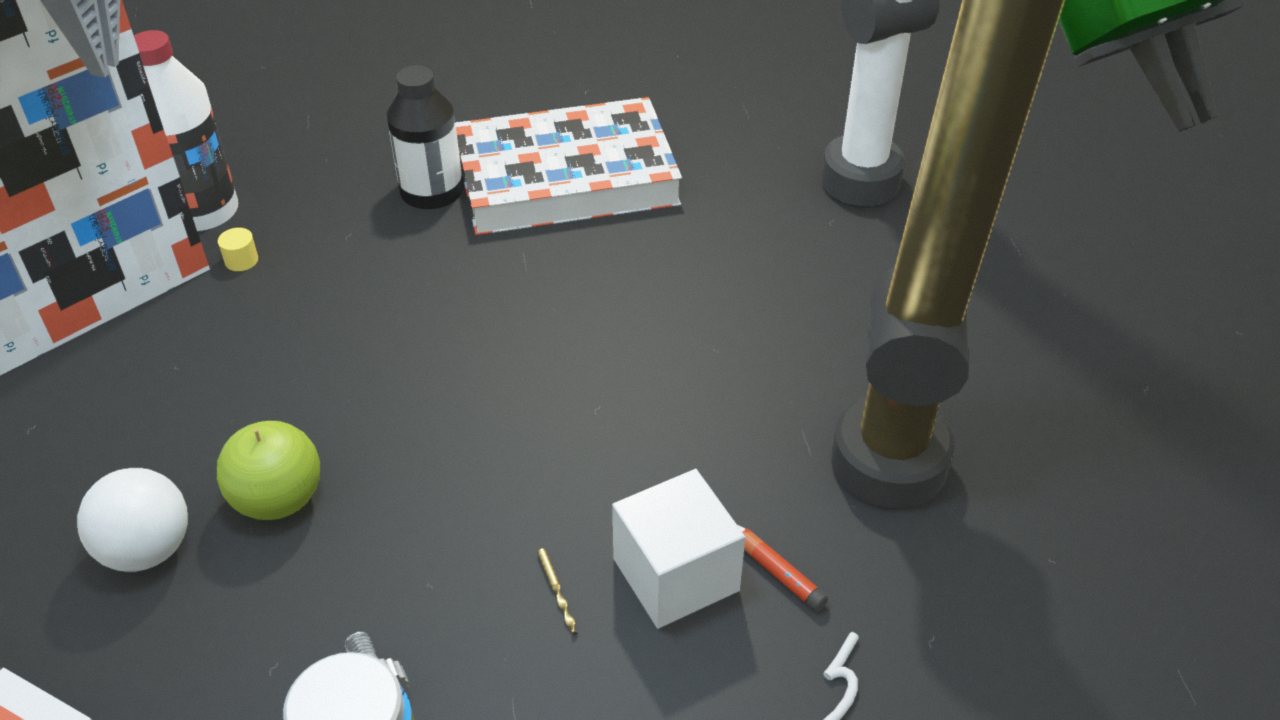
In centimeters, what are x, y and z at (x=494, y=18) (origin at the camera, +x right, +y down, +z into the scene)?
(-15.1, -35.5, 131.1)

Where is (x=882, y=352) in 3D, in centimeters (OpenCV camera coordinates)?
(14.8, -0.5, 77.2)

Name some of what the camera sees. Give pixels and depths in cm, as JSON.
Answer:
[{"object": "block", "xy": [677, 547], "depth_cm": 77.3}]

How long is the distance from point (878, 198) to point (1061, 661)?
0.449 metres

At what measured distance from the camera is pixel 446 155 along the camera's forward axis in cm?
106.4

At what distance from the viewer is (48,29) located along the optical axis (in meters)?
0.837

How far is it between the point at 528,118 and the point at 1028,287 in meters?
0.460

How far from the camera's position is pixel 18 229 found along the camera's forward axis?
0.900 metres

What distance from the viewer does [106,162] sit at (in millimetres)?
920

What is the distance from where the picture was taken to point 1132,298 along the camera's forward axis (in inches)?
40.06

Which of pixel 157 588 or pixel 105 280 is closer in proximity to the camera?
pixel 157 588

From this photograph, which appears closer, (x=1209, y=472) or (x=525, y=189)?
(x=1209, y=472)

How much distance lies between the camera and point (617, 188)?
1072 mm

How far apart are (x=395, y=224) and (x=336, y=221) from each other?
5.1 cm

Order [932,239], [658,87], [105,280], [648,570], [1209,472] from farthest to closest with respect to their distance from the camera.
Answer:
[658,87]
[105,280]
[1209,472]
[648,570]
[932,239]

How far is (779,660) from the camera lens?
2.583ft

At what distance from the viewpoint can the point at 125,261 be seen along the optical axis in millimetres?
978

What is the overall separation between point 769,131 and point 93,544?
2.248 feet
